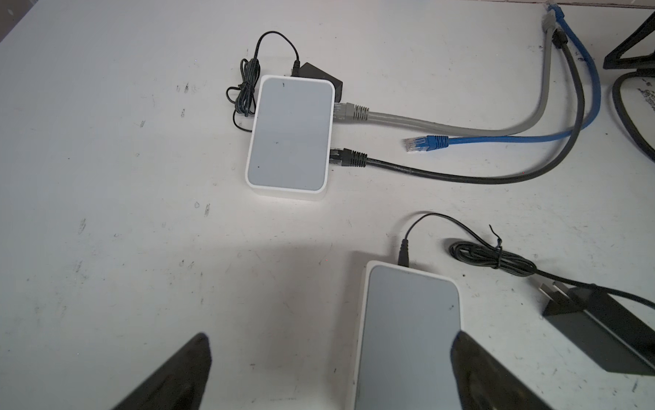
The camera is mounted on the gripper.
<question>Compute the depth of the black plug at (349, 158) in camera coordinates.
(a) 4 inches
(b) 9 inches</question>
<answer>b</answer>
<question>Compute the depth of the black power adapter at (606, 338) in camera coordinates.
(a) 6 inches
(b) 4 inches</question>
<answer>a</answer>
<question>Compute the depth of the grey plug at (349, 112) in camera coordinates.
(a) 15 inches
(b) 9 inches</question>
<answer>b</answer>
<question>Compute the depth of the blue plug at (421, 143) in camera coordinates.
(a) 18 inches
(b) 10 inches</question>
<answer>b</answer>
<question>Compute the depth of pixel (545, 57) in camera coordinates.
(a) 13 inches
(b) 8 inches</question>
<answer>a</answer>
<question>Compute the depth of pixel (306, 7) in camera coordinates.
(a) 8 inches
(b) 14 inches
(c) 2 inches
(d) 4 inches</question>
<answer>b</answer>
